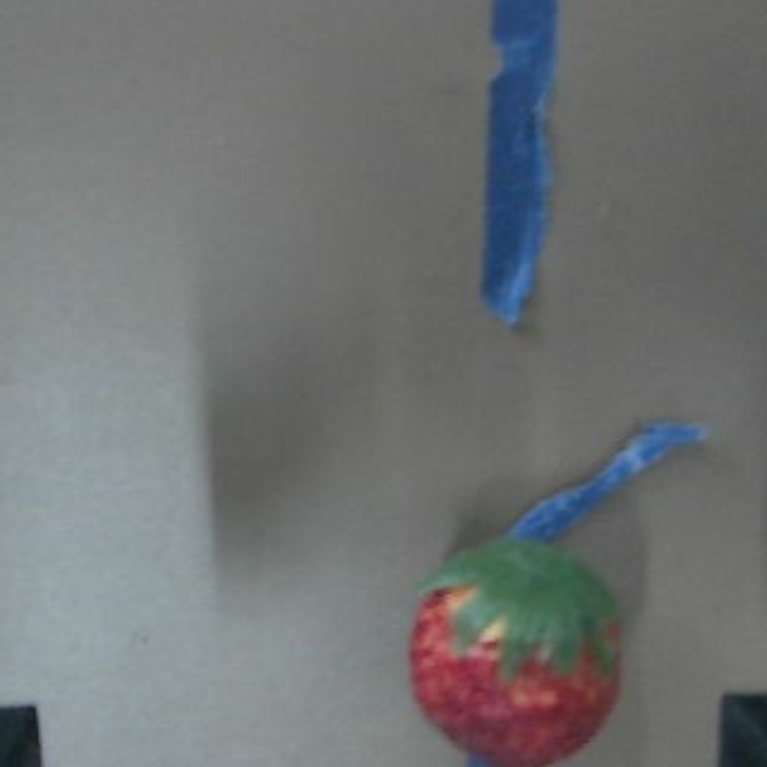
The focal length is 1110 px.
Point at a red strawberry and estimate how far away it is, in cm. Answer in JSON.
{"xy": [516, 631], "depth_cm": 15.4}
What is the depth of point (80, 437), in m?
0.183
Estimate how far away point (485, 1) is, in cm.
16.8
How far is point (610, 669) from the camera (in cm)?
15.6
